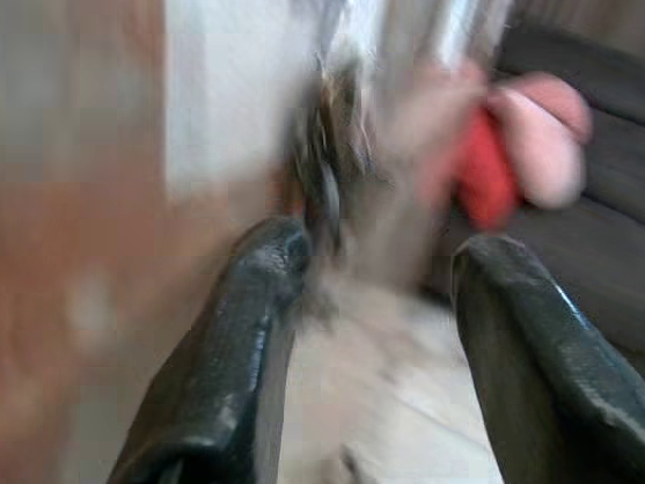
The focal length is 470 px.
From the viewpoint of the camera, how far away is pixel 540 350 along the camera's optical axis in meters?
0.061

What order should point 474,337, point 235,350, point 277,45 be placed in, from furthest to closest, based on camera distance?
point 277,45 > point 474,337 > point 235,350

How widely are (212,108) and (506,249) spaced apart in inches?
2.44

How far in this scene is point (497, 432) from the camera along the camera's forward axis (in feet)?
0.225

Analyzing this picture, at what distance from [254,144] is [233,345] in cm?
5.9

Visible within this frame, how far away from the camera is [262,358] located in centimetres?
6.1

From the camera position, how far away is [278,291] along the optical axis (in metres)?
0.072

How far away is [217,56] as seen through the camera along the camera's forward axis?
8.8 centimetres

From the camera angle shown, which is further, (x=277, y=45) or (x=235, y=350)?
(x=277, y=45)

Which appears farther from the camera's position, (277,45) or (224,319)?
(277,45)

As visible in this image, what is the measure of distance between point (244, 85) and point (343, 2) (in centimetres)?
4.6

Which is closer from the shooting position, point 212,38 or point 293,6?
point 212,38

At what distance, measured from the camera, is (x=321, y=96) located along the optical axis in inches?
5.10

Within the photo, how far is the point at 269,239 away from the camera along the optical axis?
8.2cm

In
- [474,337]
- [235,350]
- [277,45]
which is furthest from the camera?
[277,45]

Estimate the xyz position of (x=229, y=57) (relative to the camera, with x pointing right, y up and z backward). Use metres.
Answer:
(-0.018, 0.035, -0.092)

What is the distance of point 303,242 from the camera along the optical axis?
0.286 feet

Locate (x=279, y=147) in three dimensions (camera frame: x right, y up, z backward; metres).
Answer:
(-0.010, 0.023, -0.117)

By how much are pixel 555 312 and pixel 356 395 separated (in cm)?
82.9

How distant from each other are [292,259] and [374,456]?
964mm

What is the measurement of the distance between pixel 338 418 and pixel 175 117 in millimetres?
812

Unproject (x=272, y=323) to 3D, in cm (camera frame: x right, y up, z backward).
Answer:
(-0.7, -1.1, -6.6)

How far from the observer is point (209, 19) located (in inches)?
3.26
